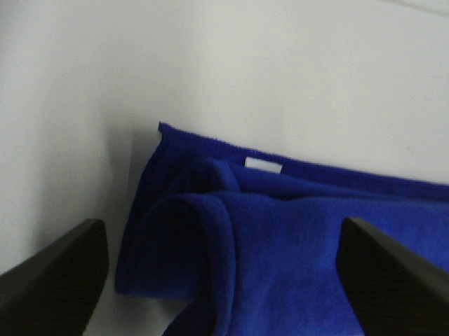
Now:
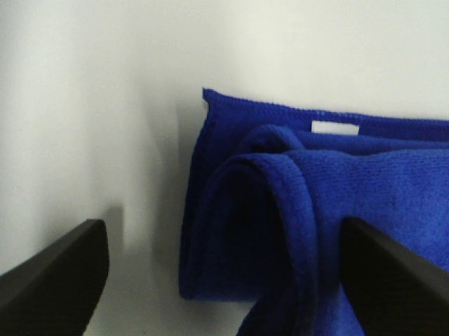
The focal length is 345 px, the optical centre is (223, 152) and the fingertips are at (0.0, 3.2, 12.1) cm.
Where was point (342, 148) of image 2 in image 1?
[265, 185]
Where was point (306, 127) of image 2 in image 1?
[241, 161]
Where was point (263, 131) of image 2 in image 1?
[204, 162]
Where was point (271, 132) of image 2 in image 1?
[210, 165]
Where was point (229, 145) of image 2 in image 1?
[174, 167]
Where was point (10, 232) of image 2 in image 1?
out of view
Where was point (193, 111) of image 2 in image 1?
[148, 137]
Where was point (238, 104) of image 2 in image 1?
[188, 137]
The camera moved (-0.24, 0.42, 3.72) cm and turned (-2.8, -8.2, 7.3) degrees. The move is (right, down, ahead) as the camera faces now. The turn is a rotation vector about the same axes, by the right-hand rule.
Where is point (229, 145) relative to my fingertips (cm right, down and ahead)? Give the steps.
Same point in image 1: (174, 167)
Lens distortion: small
Without the rotation = (174, 167) rotated by (2.8, 8.2, -7.3) degrees = (225, 153)
Disparity in y = 153 - 145 = 8 px, too small to triangulate
Depth by eye ≈ 16.1 cm
Right of the camera = (x - centre x) · depth / focal length = (229 - 223) · 16.1 / 345 = 0.3 cm
Down from the camera = (y - centre y) · depth / focal length = (145 - 152) · 16.1 / 345 = -0.3 cm
Offset = (right, down, depth) - fingertips = (0.3, -0.3, 16.1) - (0.0, 3.2, 12.1) = (0.3, -3.5, 4.0) cm
Is that point where the fingertips would close? no
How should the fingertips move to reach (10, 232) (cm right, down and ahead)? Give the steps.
Same point in image 1: out of view, so can't triangulate
Depth by eye ≈ 14.6 cm
Right of the camera = (x - centre x) · depth / focal length = (10 - 223) · 14.6 / 345 = -9.0 cm
Down from the camera = (y - centre y) · depth / focal length = (232 - 152) · 14.6 / 345 = 3.4 cm
Offset = (right, down, depth) - fingertips = (-9.0, 3.4, 14.6) - (0.0, 3.2, 12.1) = (-9.0, 0.2, 2.5) cm
Is that point where the fingertips would close? no
